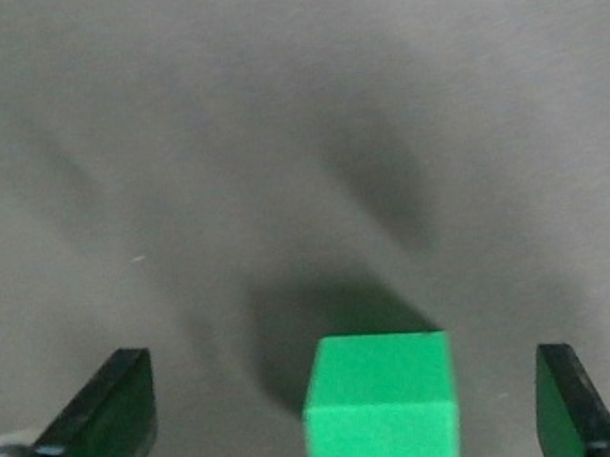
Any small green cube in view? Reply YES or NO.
YES
